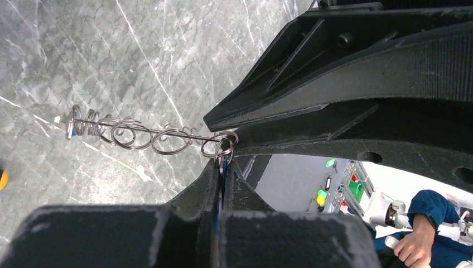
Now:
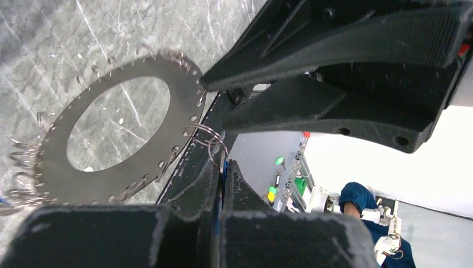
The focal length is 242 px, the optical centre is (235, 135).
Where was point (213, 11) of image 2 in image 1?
[252, 16]
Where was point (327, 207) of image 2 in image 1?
[390, 216]
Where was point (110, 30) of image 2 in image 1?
[156, 46]
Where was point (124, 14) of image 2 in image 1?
[168, 30]
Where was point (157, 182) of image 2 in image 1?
hidden
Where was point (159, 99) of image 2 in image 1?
[201, 103]
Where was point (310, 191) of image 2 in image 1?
[369, 196]
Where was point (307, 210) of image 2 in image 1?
[364, 217]
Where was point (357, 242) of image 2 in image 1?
on the gripper
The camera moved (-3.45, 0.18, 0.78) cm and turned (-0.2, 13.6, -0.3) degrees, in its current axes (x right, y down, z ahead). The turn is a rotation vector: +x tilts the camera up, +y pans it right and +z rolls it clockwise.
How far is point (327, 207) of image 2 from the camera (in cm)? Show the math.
In image 1: (390, 216)
Lens distortion: small
With the camera's turn undone = (390, 216) rotated by (0.2, -13.6, 0.3) degrees = (318, 207)
Disparity in x = 318 − 327 = -9 px, too small to triangulate
Estimated depth ≈ 107.6 cm
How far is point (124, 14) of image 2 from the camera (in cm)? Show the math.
In image 1: (168, 30)
Lens distortion: small
With the camera's turn undone = (168, 30) rotated by (0.2, -13.6, 0.3) degrees = (101, 18)
Disparity in x = 101 − 124 = -23 px
Pixels from centre = 101 − 235 = -134 px
Depth = (focal length × move right − pixels from centre × move ahead) ÷ disparity = (242 × (-3.45) − (-134) × 0.78) ÷ (-23) = (-834.9 − (-104.52)) ÷ (-23) = -730.38 ÷ (-23) = 31.8 cm
